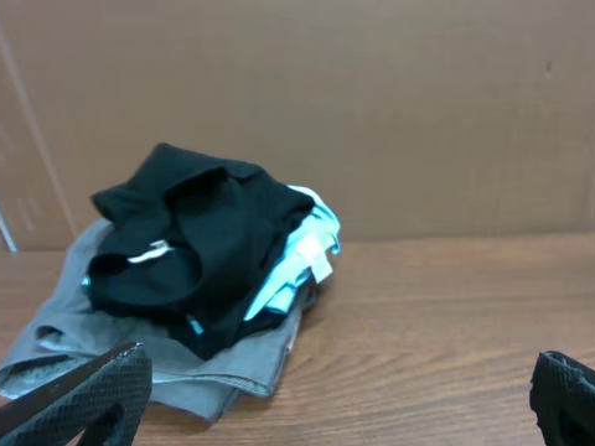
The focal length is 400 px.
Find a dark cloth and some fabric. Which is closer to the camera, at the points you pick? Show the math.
Dark cloth: at (201, 202), depth ≈ 37.3 cm
Fabric: at (72, 332), depth ≈ 33.3 cm
Comparison: 33.3 < 37.3
Closer: fabric
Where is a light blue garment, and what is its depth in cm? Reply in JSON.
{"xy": [311, 240], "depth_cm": 42.9}
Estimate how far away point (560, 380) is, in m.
0.084
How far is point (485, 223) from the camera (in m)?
0.643
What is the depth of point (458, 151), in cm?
58.9
